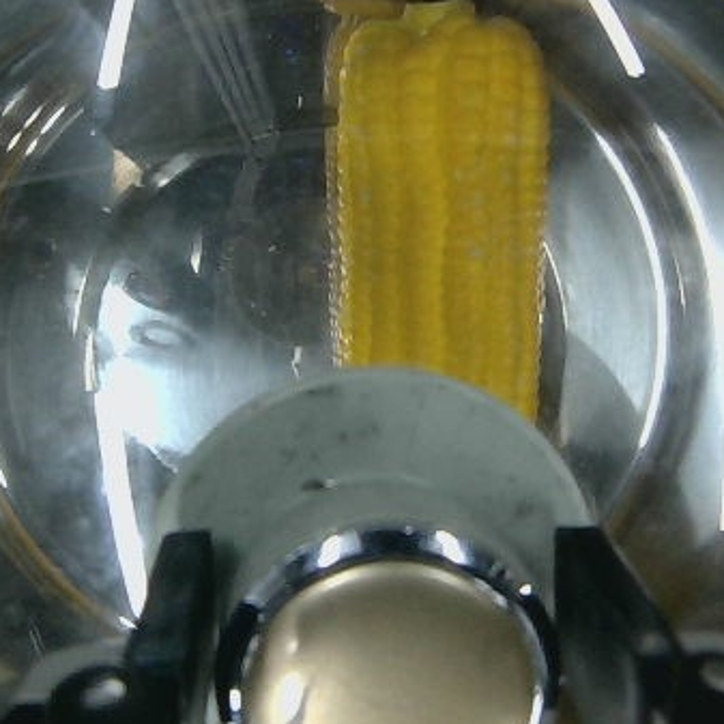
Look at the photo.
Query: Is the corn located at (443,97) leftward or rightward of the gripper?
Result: right
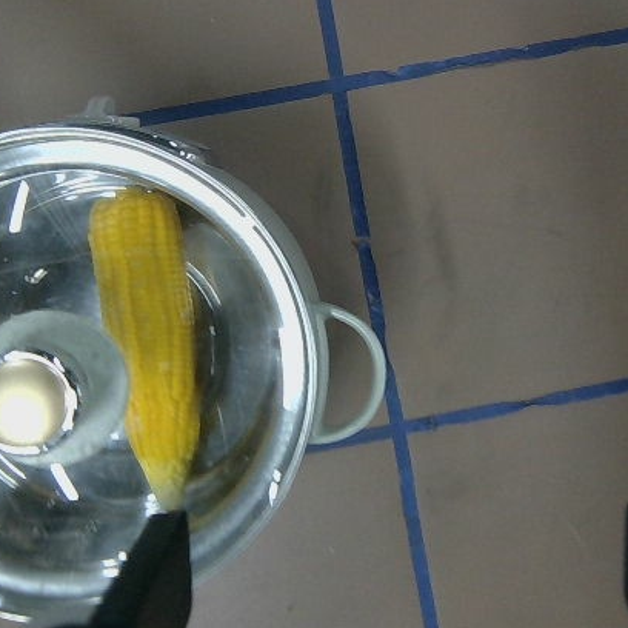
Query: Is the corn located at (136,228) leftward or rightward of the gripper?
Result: left
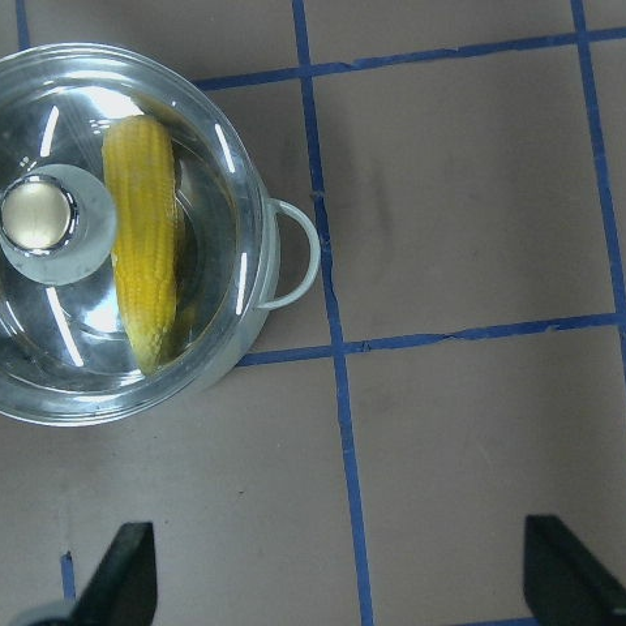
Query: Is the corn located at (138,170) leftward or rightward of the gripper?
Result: left
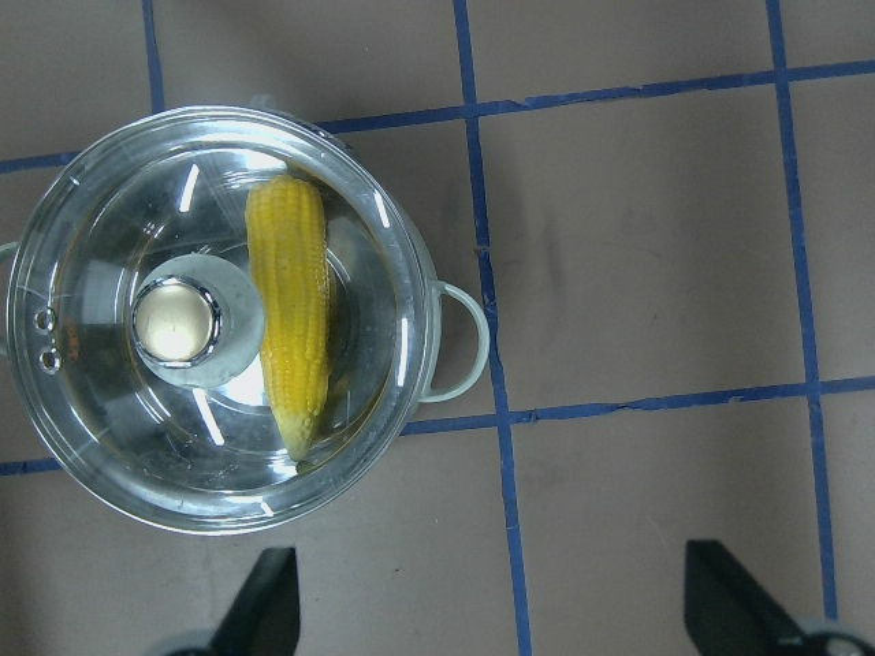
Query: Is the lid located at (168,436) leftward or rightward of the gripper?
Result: left
